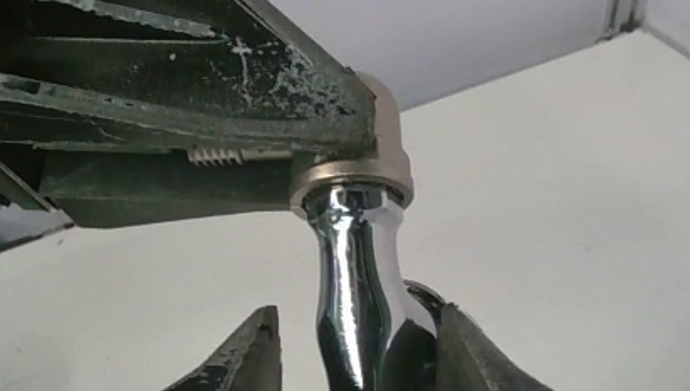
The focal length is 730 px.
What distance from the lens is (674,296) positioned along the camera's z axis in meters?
0.52

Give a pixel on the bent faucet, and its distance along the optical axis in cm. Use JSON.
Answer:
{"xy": [363, 326], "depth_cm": 13.3}

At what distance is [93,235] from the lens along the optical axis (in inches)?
24.82

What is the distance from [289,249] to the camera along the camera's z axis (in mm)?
596

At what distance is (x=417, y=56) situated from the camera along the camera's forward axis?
0.77 m

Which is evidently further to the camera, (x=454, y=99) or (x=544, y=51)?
(x=544, y=51)

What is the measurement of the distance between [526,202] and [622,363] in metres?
0.17

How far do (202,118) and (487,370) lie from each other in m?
0.07

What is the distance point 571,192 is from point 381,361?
1.702 feet

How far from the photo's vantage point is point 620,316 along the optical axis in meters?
0.51

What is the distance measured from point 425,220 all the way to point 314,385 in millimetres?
179

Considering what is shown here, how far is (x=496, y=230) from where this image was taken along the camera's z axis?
0.59 metres

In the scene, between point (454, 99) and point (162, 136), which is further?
point (454, 99)

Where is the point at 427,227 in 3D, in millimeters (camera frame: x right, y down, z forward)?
(69, 27, 600)

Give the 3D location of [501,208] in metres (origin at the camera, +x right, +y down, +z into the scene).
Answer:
(0.132, 0.012, 0.608)

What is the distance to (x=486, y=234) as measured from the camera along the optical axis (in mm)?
587

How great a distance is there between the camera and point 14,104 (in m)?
0.13
